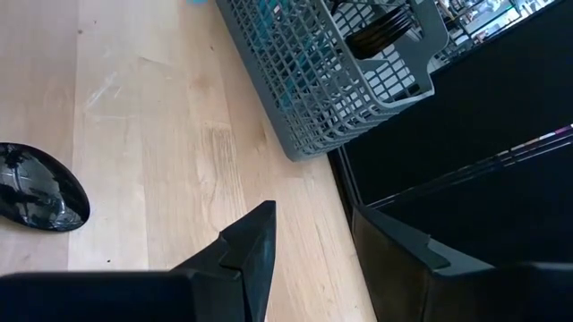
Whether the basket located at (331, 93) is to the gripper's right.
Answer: Yep.
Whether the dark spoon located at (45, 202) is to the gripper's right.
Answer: Nope.
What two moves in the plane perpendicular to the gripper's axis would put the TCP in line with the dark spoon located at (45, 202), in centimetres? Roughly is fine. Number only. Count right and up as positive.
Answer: (-16, -3)
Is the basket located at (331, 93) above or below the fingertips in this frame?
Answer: Above.
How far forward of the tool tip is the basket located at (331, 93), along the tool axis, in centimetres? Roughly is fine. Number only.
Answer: 22
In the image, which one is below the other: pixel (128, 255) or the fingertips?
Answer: Pixel (128, 255).
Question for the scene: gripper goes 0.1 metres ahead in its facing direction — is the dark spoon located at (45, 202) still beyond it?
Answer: Nope.
